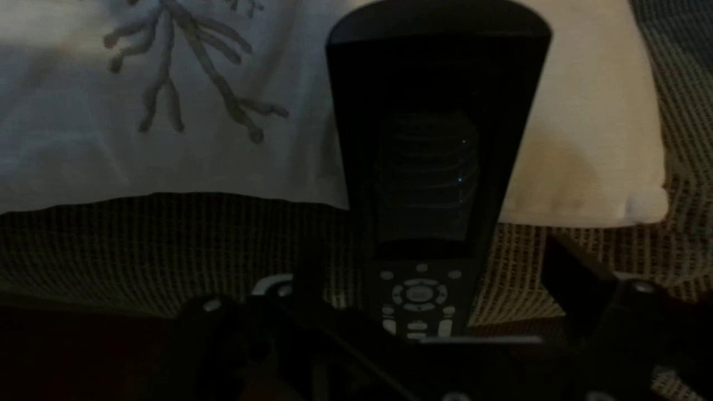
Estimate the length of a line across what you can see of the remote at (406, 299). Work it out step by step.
Real size ≈ 5.4 cm
Edges: (367, 301), (472, 298)
Size in pixels = √((472 − 367)² + (301 − 298)²) = 105 px
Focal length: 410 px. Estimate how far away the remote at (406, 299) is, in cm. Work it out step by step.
Depth = focal length × real size / size in pixels = 410 × 5.4 / 105 = 21.1 cm
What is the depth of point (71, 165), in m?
0.15
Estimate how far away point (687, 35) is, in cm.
34.8
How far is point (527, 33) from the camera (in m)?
0.11
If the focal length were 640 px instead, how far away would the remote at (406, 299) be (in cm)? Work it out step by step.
Depth = focal length × real size / size in pixels = 640 × 5.4 / 105 = 32.9 cm
